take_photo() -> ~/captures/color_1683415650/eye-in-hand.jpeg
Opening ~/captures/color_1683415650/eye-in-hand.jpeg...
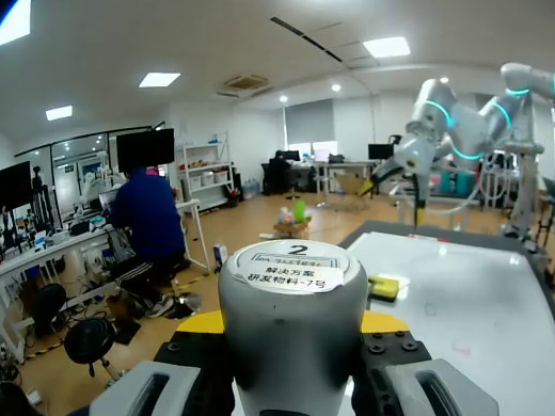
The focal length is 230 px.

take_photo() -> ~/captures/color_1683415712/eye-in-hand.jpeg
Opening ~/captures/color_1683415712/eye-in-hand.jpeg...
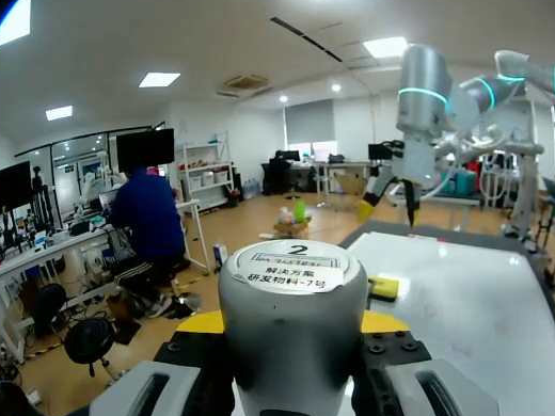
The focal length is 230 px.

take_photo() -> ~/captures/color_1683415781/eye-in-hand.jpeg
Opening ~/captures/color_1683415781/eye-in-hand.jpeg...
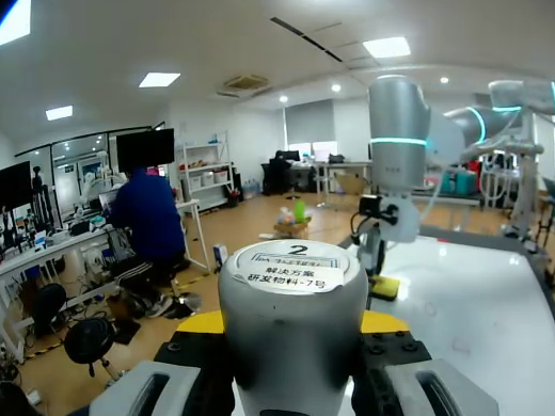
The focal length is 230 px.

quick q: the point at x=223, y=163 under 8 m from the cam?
Yes
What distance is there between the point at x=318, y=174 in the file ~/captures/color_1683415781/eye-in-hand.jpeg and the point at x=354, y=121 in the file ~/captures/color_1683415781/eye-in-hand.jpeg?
1.61 m
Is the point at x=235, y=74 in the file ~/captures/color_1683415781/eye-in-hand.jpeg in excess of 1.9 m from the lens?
Yes
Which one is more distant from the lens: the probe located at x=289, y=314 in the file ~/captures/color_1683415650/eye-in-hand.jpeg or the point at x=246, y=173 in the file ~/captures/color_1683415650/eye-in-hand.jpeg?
The point at x=246, y=173 in the file ~/captures/color_1683415650/eye-in-hand.jpeg
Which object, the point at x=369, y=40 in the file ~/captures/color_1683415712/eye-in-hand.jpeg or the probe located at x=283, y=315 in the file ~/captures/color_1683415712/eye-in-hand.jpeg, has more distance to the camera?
The point at x=369, y=40 in the file ~/captures/color_1683415712/eye-in-hand.jpeg
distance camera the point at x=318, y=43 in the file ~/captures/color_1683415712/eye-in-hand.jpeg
2.46 m
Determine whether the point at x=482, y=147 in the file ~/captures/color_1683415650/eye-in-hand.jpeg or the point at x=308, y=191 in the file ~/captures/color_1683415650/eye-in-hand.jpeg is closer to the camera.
The point at x=482, y=147 in the file ~/captures/color_1683415650/eye-in-hand.jpeg
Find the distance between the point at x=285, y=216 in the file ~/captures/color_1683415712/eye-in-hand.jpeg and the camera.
2.83 m
